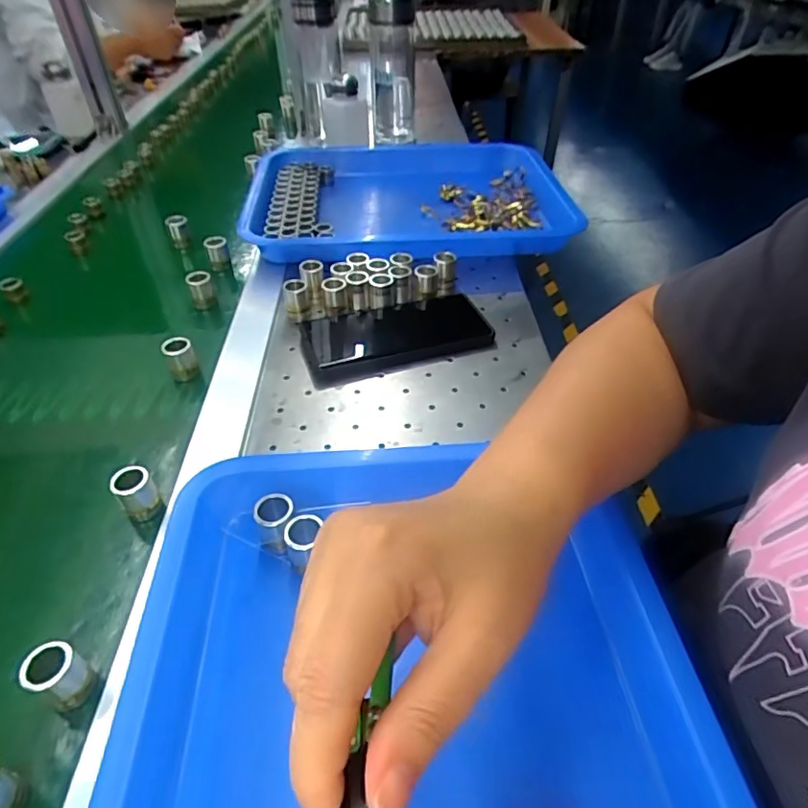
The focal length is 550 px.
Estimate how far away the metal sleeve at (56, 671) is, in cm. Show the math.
Opposite edges: (27, 655), (90, 692)
Real size parallel to the image plane ≈ 3.6 cm
Apparent size = sqrt((90 - 27)^2 + (692 - 655)^2) = 73 px
Distance = focal length * real size / apparent size = 550 * 3.6 / 73 = 27.1 cm
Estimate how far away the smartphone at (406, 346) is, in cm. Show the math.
Opposite edges: (303, 357), (482, 315)
Real size parallel to the image plane ≈ 16.5 cm
Apparent size = sqrt((482 - 303)^2 + (357 - 315)^2) = 184 px
Distance = focal length * real size / apparent size = 550 * 16.5 / 184 = 49.3 cm
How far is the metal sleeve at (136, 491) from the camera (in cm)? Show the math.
Opposite edges: (120, 469), (154, 517)
Real size parallel to the image plane ≈ 3.8 cm
Apparent size = sqrt((154 - 120)^2 + (517 - 469)^2) = 59 px
Distance = focal length * real size / apparent size = 550 * 3.8 / 59 = 35.4 cm
